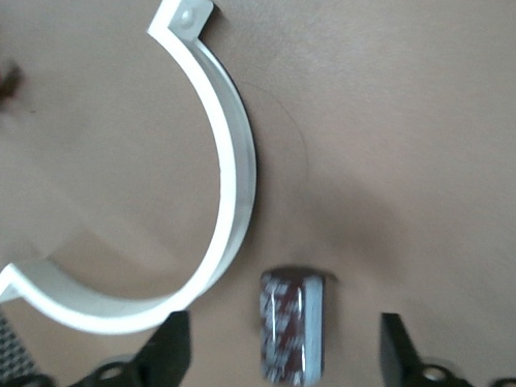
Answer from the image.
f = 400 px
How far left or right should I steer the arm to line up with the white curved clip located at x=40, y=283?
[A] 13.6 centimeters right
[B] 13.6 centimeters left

[B]

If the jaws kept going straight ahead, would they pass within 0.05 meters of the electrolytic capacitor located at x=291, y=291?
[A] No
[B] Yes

[B]

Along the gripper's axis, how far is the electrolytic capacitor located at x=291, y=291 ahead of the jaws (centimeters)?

0.9 centimeters

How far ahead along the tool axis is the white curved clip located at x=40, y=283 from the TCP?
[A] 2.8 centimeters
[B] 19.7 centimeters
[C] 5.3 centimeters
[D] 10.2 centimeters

[C]

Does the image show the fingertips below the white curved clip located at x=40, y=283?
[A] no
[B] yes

[B]

